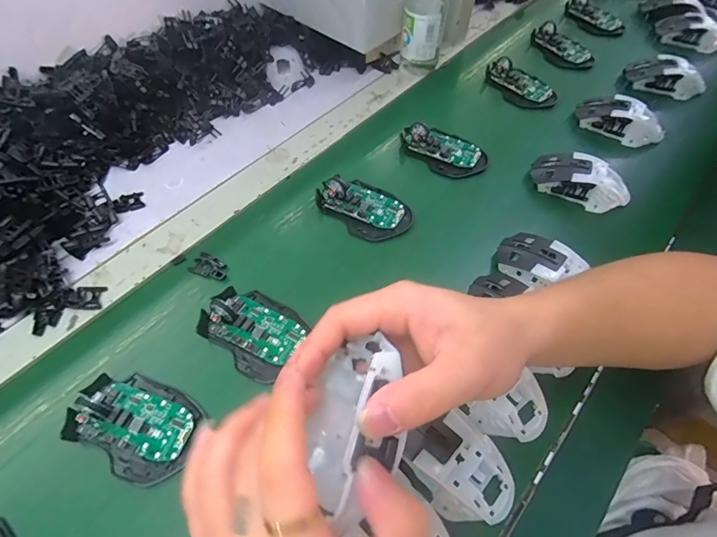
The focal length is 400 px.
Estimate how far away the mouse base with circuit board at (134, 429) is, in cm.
34.2
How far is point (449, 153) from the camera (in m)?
0.519
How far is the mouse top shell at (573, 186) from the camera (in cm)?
49.6
